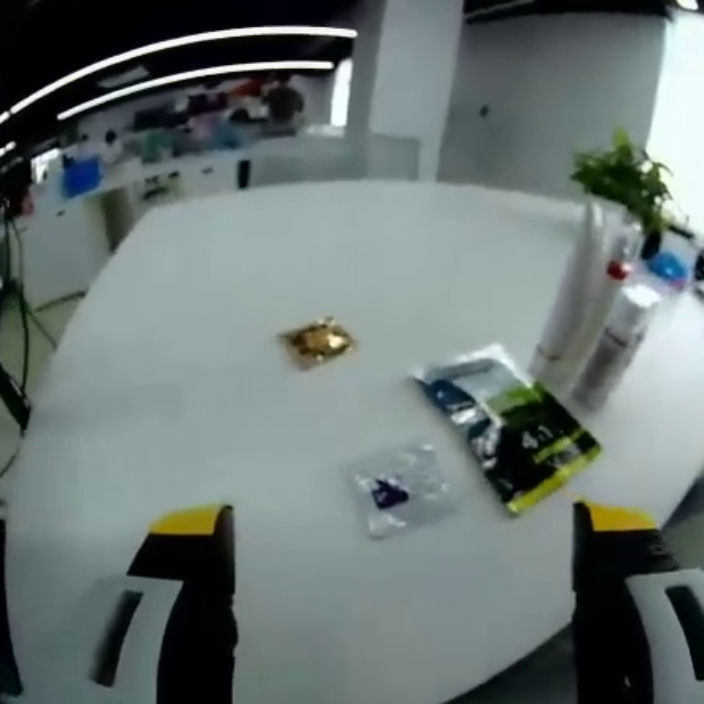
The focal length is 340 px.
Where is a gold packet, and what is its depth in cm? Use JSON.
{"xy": [319, 341], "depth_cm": 33.2}
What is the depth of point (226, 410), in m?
0.254
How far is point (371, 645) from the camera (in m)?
0.137
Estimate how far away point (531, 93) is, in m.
1.943
